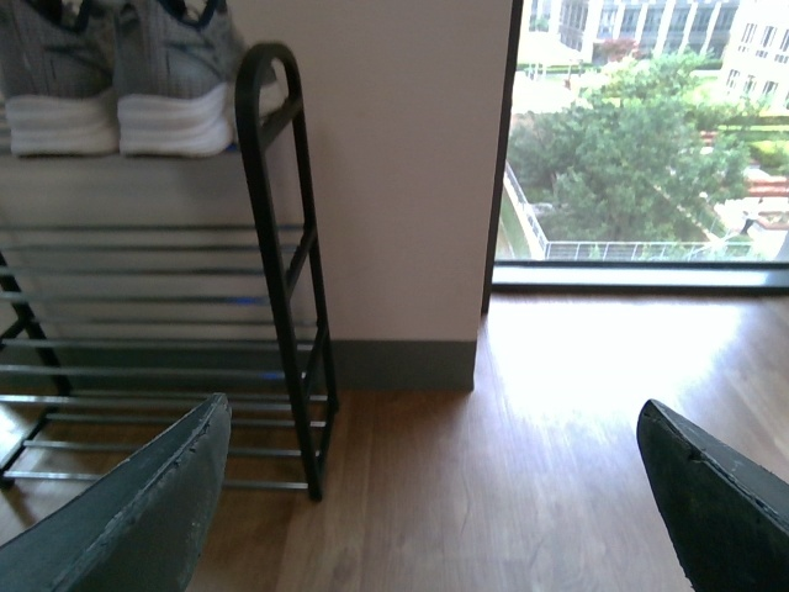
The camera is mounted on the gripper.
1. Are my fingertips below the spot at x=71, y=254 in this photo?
Yes
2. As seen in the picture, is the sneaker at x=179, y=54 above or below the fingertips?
Above
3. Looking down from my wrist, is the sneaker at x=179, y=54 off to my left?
Yes
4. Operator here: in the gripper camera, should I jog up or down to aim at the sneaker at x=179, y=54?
Up
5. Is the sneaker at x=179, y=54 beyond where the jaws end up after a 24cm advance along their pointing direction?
Yes
